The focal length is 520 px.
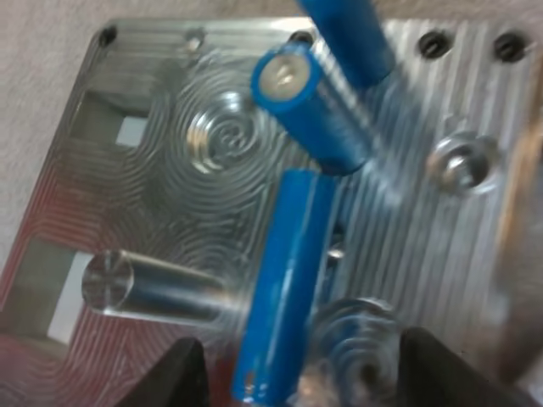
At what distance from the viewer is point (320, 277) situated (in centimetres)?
14.7

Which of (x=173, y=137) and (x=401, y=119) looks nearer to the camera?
(x=401, y=119)

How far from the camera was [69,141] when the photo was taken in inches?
8.53

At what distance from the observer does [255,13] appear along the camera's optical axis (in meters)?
0.270

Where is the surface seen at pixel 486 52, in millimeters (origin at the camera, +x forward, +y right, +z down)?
(151, 59, -46)

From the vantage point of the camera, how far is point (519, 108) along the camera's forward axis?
14.3 cm

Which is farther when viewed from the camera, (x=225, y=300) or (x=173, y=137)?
(x=173, y=137)

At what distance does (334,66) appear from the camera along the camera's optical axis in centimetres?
17.0

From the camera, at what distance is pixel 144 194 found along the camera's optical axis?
0.627ft

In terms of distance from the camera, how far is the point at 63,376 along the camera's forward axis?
0.183 metres

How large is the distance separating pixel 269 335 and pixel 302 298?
0.044 ft

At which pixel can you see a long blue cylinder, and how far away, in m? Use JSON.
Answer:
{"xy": [284, 281], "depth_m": 0.139}

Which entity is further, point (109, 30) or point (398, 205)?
point (109, 30)

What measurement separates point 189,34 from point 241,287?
4.19 inches

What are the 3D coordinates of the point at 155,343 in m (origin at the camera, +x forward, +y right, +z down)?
(0.170, -0.041, 0.043)

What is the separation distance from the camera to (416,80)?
158mm

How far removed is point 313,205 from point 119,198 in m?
0.087

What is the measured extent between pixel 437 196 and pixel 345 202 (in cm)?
2.7

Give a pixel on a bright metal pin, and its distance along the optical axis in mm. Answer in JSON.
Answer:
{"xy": [153, 284], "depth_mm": 136}
